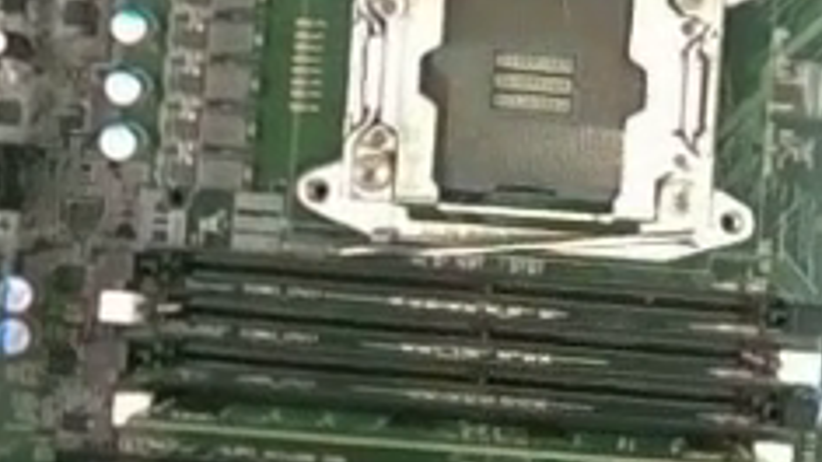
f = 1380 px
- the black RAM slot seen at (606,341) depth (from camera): 313 mm
